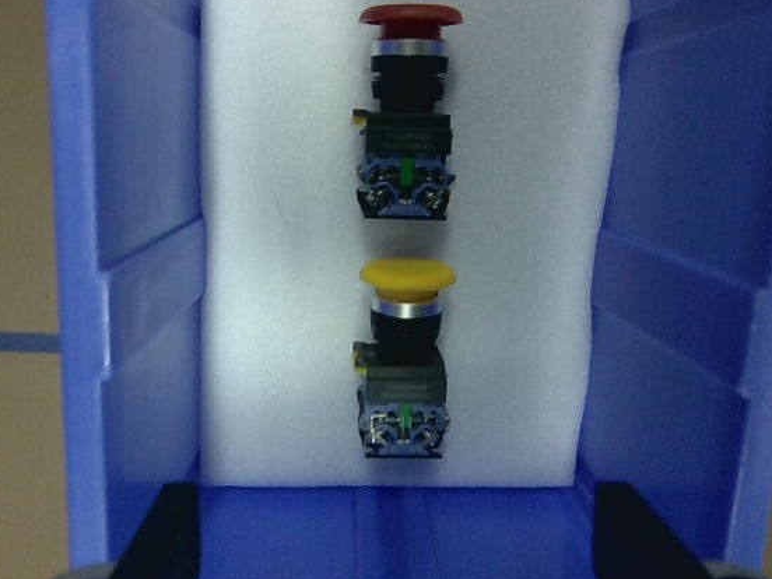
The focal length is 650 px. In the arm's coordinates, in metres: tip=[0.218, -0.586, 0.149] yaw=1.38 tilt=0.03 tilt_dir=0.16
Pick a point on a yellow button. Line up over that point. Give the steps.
Yellow button: pixel (402, 280)
Where the gripper would land: (382, 372)
Error right in the image ≈ 0.008 m
Error up in the image ≈ 0.037 m
Image right, in the arm's axes = (cos(yaw), sin(yaw)) = (cos(1.38), sin(1.38)) = (0.190, 0.982)
Image up, in the arm's axes = (-sin(yaw), cos(yaw)) = (-0.982, 0.190)
Move = error right * image right + error up * image up = 0.008 * (0.190, 0.982) + 0.037 * (-0.982, 0.190) = (-0.035, 0.015) m
Target = tip + move = (0.218, -0.586) + (-0.035, 0.015) = (0.183, -0.571) m
Length of the move = sqrt((-0.035)^2 + 0.015^2) = 0.038 m
Lined up before the move (within 0.02 m)? 0.038 >= 0.02, so no
